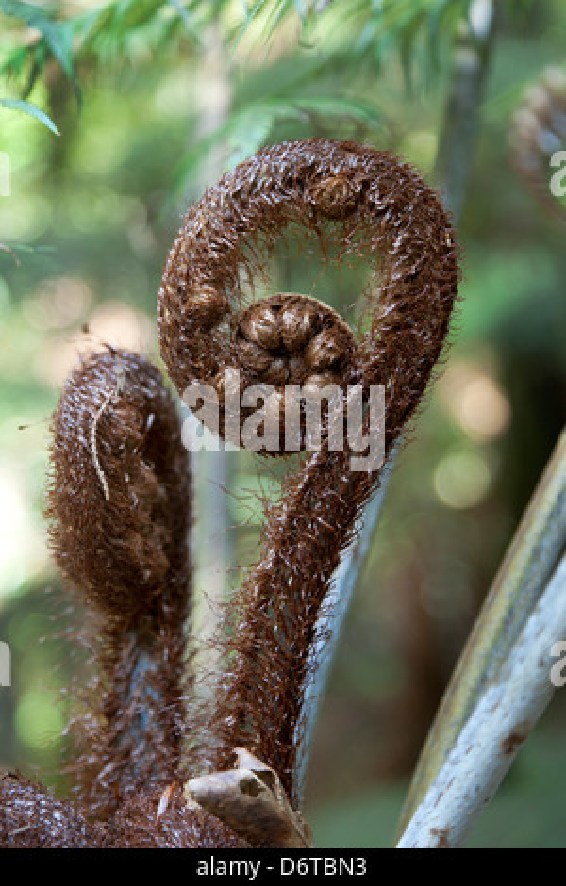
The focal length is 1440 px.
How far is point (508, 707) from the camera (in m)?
0.48
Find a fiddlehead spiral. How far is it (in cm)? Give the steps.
Pixel: (255, 349)
Edge pixels: (283, 785), (329, 146)
Size in the image = sqrt((329 - 283)^2 + (785 - 146)^2) = 641 px
True size: about 21.0 cm
Depth = focal length * true size / size in the image = 1440 * 21.0 / 641 = 47.2 cm
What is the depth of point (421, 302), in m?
0.46
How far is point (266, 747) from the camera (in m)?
0.48
